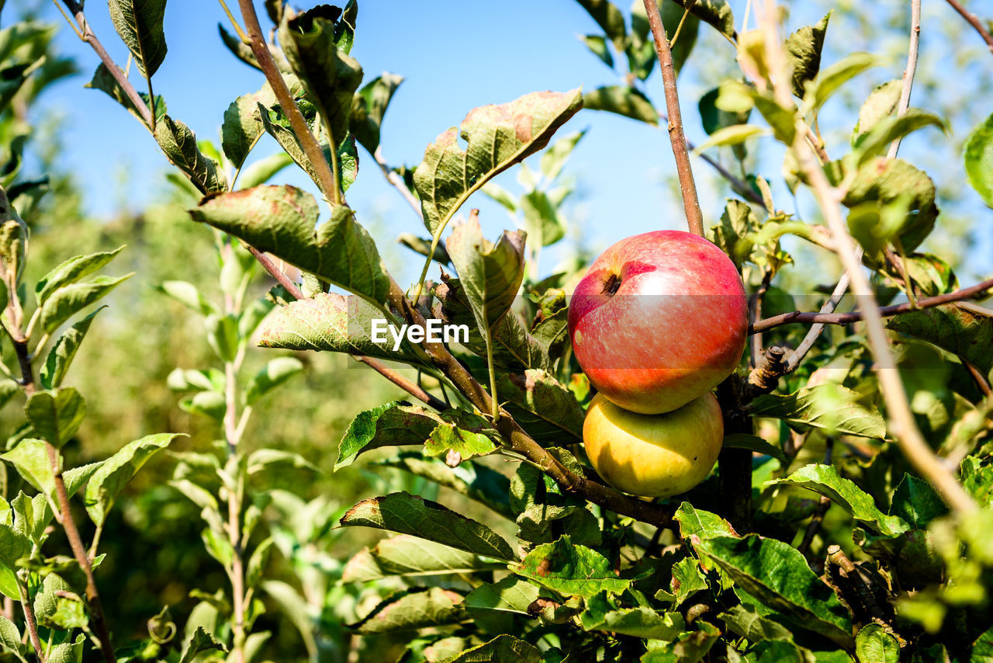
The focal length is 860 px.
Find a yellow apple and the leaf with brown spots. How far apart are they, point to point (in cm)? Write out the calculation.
Yellow apple: pixel (653, 446), depth ≈ 38.9 cm
Leaf with brown spots: pixel (427, 523), depth ≈ 39.6 cm
Offset in the image plane ≈ 11.0 cm
Depth offset = 39.6 − 38.9 = 0.7 cm
Distance = √(offset in the image plane² + depth offset²) = √(11.0² + 0.7²) = 11.0 cm
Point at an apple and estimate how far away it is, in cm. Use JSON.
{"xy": [659, 320], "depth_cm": 38.6}
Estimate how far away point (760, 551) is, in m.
0.331
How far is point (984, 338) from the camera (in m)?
0.415
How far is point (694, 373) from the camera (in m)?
0.379
